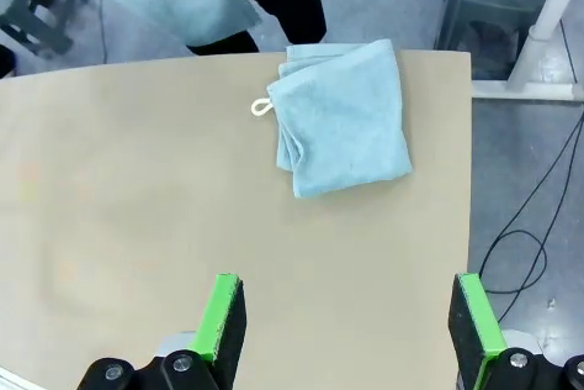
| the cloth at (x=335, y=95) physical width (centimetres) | 16.3 |
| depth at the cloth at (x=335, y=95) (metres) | 0.577 |
